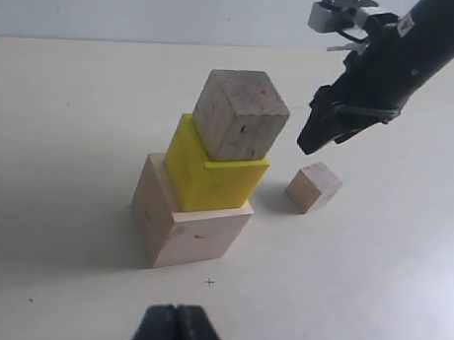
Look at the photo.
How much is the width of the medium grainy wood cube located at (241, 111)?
76 millimeters

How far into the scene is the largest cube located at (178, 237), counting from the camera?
429 millimeters

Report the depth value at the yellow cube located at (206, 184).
392 millimeters

